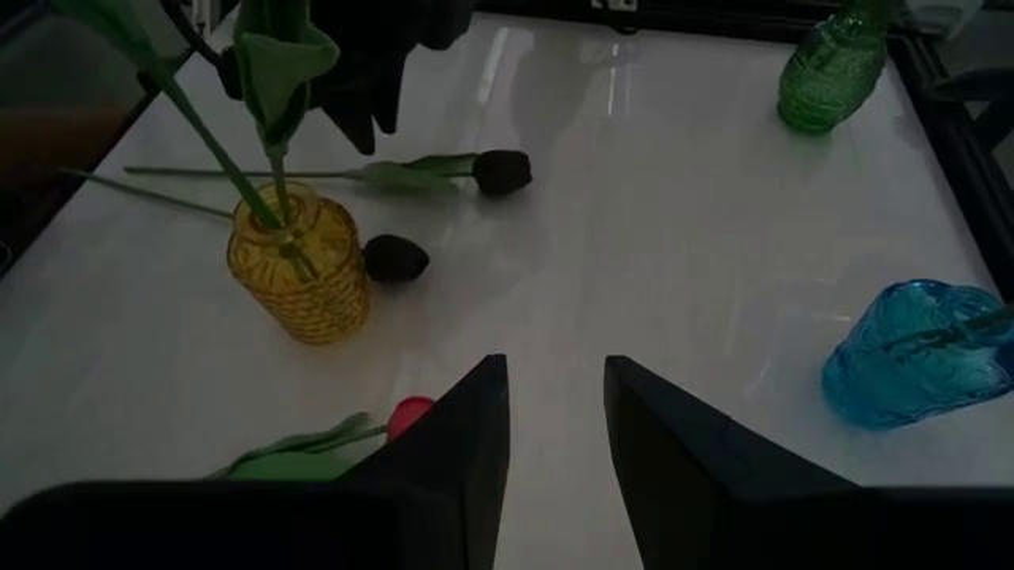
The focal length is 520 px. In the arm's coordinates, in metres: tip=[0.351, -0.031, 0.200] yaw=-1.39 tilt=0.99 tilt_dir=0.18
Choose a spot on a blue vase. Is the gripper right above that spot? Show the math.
Blue vase: pixel (903, 374)
Going straight down, the gripper lands at: (531, 547)
Gap right in the image ≈ 0.197 m
Gap up in the image ≈ 0.073 m
Image right, in the arm's axes = (cos(yaw), sin(yaw)) = (cos(-1.39), sin(-1.39)) = (0.180, -0.984)
Image up, in the arm's axes = (-sin(yaw), cos(yaw)) = (0.984, 0.180)
Move = gap right × image right + gap up × image up = 0.197 × (0.180, -0.984) + 0.073 × (0.984, 0.180) = (0.107, -0.181) m
Goal = tip + move = (0.351, -0.031) + (0.107, -0.181) = (0.458, -0.212) m
Distance to move = √(0.107² + (-0.181)²) = 0.210 m
Lined up (within 0.02 m)? 0.210 ≥ 0.02, so no
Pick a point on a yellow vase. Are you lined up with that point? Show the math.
Yellow vase: pixel (293, 263)
Going straight down, the gripper lands at: (531, 547)
Gap right in the image ≈ -0.126 m
Gap up in the image ≈ 0.121 m
Image right, in the arm's axes = (cos(yaw), sin(yaw)) = (cos(-1.39), sin(-1.39)) = (0.180, -0.984)
Image up, in the arm's axes = (-sin(yaw), cos(yaw)) = (0.984, 0.180)
Move = gap right × image right + gap up × image up = -0.126 × (0.180, -0.984) + 0.121 × (0.984, 0.180) = (0.096, 0.146) m
Goal = tip + move = (0.351, -0.031) + (0.096, 0.146) = (0.447, 0.115) m
Distance to move = √(0.096² + 0.146²) = 0.175 m
Lined up (within 0.02 m)? 0.175 ≥ 0.02, so no
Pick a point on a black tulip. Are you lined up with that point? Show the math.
Black tulip: pixel (501, 167)
Going straight down, the gripper lands at: (531, 547)
Gap right in the image ≈ -0.019 m
Gap up in the image ≈ 0.259 m
Image right, in the arm's axes = (cos(yaw), sin(yaw)) = (cos(-1.39), sin(-1.39)) = (0.180, -0.984)
Image up, in the arm's axes = (-sin(yaw), cos(yaw)) = (0.984, 0.180)
Move = gap right × image right + gap up × image up = -0.019 × (0.180, -0.984) + 0.259 × (0.984, 0.180) = (0.251, 0.065) m
Goal = tip + move = (0.351, -0.031) + (0.251, 0.065) = (0.602, 0.034) m
Distance to move = √(0.251² + 0.065²) = 0.259 m
Lined up (within 0.02 m)? 0.259 ≥ 0.02, so no
